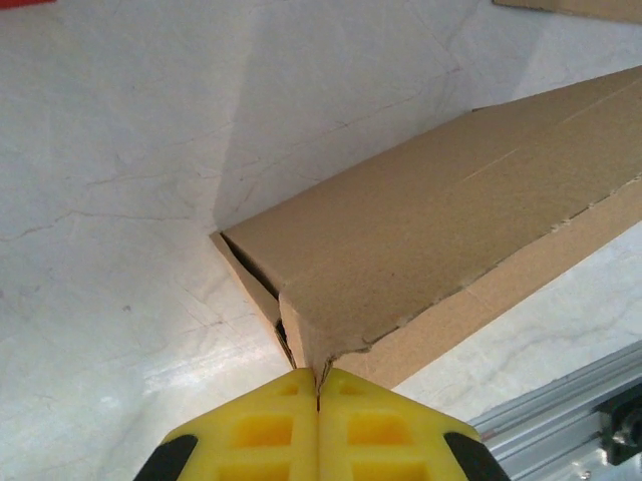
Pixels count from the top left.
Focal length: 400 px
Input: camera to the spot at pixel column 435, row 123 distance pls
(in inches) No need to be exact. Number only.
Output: 11
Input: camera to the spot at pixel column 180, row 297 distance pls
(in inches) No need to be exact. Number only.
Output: 9
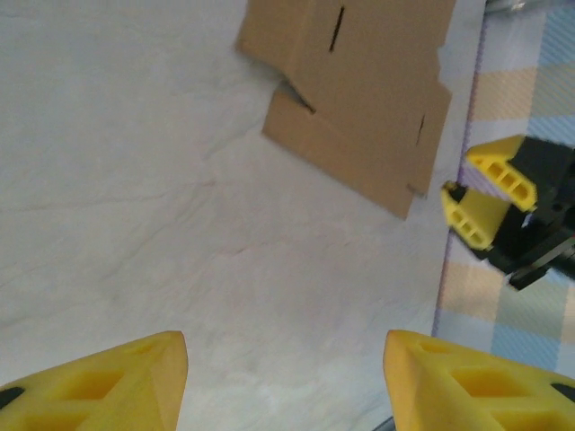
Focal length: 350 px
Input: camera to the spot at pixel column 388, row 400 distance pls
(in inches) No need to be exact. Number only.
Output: 19
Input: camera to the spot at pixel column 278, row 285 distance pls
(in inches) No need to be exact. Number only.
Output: 11
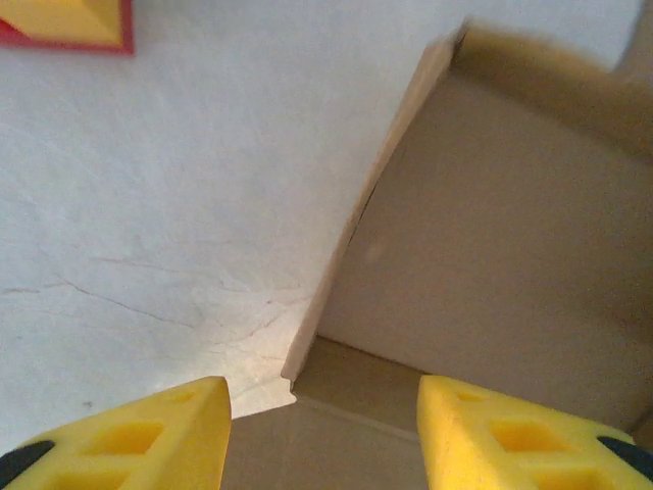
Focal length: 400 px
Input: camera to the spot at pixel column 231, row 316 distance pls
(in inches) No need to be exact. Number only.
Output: 8
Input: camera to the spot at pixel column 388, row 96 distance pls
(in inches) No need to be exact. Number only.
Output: 8
